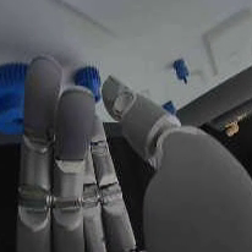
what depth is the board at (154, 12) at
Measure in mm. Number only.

104

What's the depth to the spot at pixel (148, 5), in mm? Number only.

96

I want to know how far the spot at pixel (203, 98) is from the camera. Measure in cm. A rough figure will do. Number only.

34

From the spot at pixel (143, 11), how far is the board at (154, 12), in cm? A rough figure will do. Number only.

1

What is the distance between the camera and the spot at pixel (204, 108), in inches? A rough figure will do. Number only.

17

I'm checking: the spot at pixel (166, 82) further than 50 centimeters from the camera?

No

